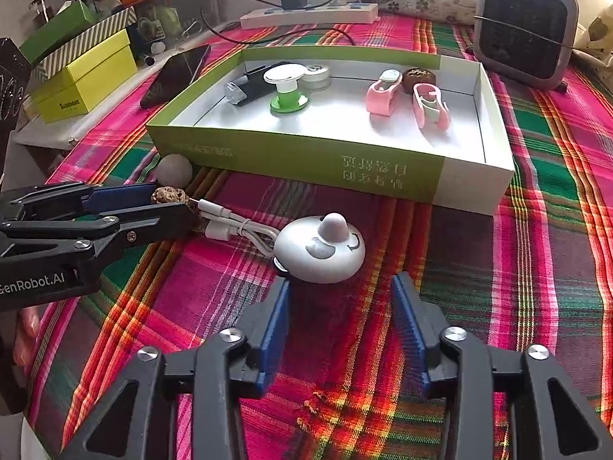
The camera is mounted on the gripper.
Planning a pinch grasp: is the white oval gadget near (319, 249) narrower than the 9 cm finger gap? yes
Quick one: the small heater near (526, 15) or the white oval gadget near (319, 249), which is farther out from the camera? the small heater
